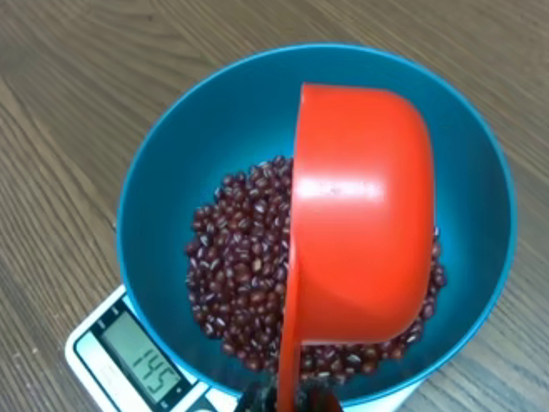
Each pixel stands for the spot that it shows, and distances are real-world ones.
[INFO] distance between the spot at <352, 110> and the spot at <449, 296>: 165mm
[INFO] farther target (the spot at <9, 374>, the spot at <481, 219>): The spot at <9, 374>
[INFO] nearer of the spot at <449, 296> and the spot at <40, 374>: The spot at <449, 296>
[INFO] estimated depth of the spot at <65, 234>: 357mm
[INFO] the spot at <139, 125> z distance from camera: 387mm
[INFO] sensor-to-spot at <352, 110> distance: 115mm
